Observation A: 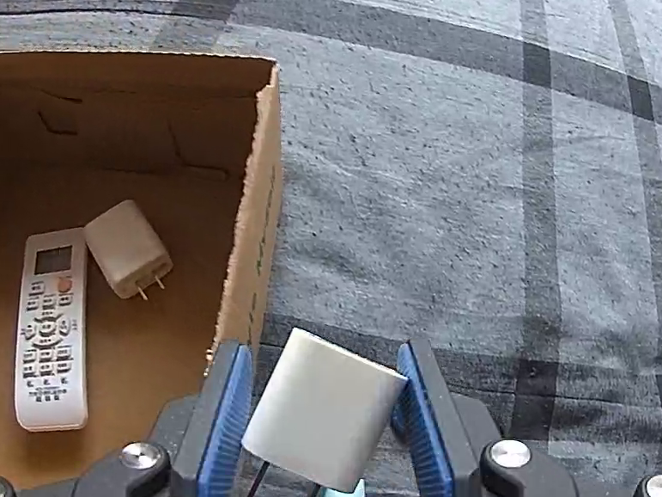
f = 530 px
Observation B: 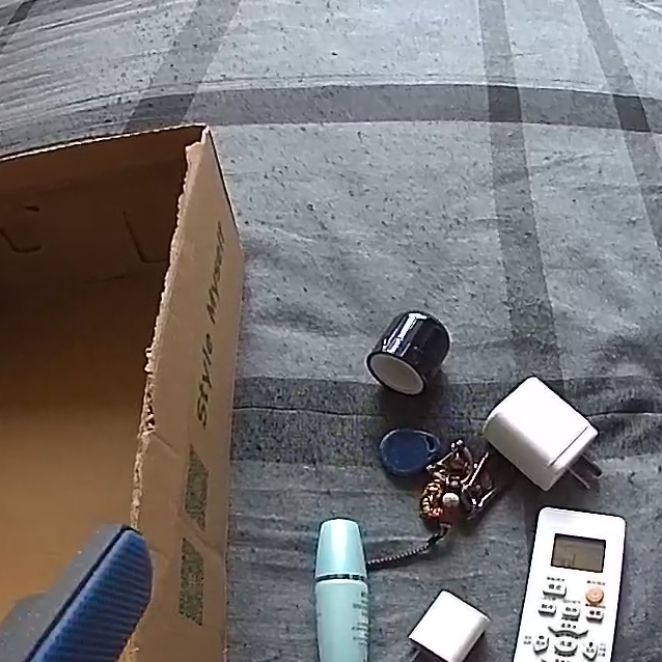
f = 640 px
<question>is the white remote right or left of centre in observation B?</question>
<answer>right</answer>
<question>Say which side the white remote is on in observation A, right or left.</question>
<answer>left</answer>
